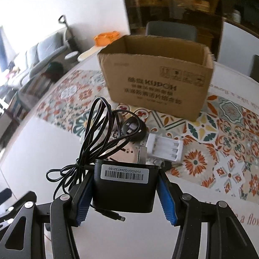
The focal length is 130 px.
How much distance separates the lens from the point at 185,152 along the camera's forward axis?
0.819ft

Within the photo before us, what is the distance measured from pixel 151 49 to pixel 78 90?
0.932 ft

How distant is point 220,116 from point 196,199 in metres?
0.312

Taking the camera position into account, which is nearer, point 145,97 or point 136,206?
point 136,206

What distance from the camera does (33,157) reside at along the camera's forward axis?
0.294m

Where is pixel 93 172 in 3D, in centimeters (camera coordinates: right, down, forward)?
(-2.9, 3.5, 9.8)

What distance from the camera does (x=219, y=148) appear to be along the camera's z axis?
0.241m

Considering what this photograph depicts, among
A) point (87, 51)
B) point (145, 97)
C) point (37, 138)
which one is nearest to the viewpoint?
point (145, 97)

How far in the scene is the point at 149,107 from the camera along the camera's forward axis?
0.312 meters

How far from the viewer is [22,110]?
44.0 centimetres

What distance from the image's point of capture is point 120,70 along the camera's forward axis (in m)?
0.249

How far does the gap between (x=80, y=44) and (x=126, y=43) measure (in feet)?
6.075

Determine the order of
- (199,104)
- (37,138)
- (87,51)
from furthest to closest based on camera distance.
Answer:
(87,51) > (37,138) > (199,104)

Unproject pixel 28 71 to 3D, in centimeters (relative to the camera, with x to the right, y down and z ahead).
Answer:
(-206.0, -124.7, 186.8)

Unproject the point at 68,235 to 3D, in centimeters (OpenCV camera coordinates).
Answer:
(-2.8, 4.8, 3.9)

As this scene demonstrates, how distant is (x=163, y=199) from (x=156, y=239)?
6.44 inches

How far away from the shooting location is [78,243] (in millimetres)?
166

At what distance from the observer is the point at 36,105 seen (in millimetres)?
433

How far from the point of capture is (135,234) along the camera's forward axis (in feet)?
0.566

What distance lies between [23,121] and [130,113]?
0.429 m

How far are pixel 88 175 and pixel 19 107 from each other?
1.945 feet

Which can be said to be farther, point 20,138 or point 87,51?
point 87,51
